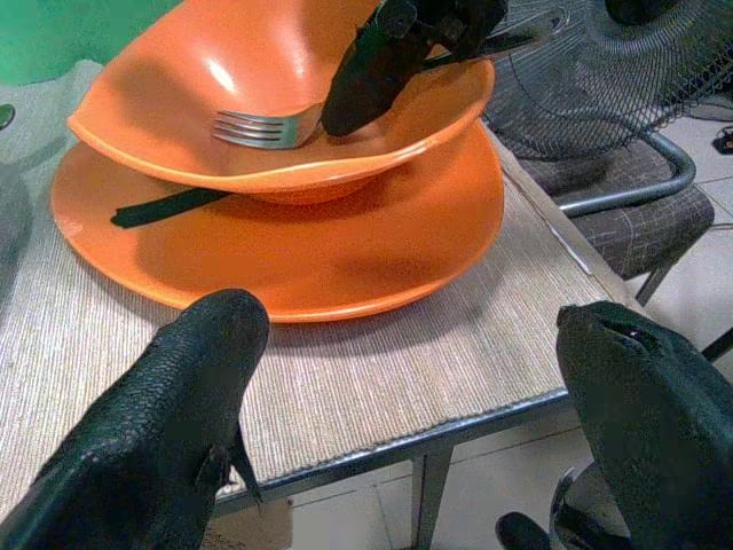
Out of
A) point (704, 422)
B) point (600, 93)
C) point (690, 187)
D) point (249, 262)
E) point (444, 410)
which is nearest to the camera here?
point (704, 422)

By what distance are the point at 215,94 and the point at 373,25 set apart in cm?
10.7

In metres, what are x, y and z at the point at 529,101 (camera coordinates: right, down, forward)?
(0.184, -0.205, 0.543)

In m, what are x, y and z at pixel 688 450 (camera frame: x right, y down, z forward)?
(0.043, 0.023, 0.064)

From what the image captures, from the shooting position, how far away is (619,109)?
1.809ft

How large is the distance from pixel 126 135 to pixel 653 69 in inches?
20.70

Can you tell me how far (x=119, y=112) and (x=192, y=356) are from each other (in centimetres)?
18.8

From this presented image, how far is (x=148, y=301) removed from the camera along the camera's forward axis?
20.6 centimetres

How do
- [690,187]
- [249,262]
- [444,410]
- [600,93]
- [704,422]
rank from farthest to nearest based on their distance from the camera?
1. [690,187]
2. [600,93]
3. [249,262]
4. [444,410]
5. [704,422]

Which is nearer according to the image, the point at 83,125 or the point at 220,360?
the point at 220,360

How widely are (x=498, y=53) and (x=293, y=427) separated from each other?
0.592ft

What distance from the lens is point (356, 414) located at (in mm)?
173

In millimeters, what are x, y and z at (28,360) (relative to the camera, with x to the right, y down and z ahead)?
(-139, 33, 190)

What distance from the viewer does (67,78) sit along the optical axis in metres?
0.331

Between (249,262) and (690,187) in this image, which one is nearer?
(249,262)

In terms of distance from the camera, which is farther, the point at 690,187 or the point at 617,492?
the point at 690,187

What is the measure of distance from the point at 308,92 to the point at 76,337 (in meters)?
0.178

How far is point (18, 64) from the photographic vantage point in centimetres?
32.2

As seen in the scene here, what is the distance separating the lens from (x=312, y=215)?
228 mm

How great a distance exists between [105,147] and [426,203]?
0.450ft

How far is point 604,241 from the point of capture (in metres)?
0.626

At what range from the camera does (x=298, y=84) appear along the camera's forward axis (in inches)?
10.82

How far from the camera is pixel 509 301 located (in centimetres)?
20.1
